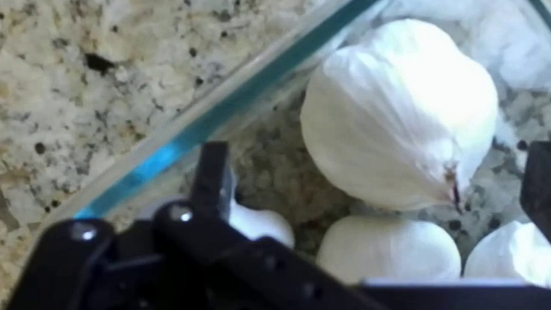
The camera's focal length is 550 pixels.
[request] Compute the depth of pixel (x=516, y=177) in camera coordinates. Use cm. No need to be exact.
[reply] 20 cm
